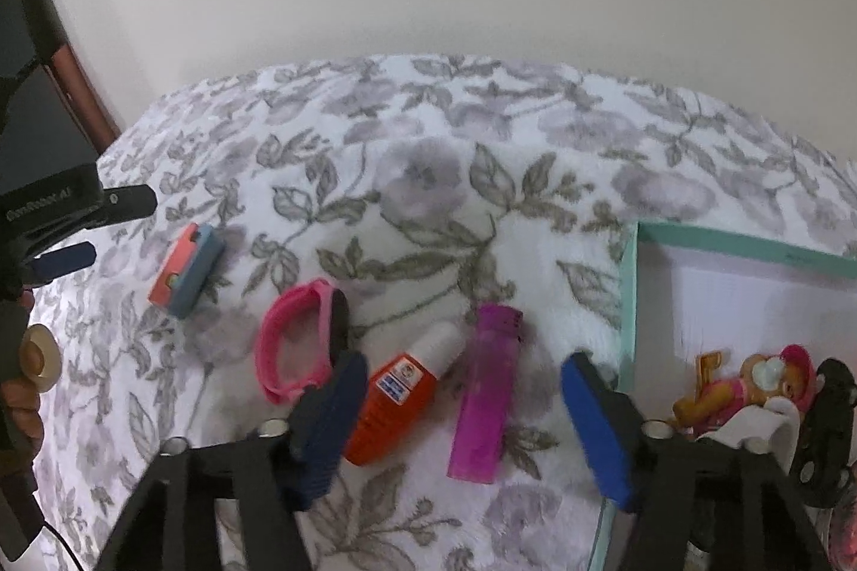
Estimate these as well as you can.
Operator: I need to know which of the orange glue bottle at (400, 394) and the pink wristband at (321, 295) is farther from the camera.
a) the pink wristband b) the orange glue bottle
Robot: a
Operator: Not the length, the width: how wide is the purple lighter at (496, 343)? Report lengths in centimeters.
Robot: 2.0 cm
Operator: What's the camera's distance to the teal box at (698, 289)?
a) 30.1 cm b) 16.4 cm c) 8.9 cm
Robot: b
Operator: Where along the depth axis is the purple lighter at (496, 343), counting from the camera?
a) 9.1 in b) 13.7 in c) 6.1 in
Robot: c
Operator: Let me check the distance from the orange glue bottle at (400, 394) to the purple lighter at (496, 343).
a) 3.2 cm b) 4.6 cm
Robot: b
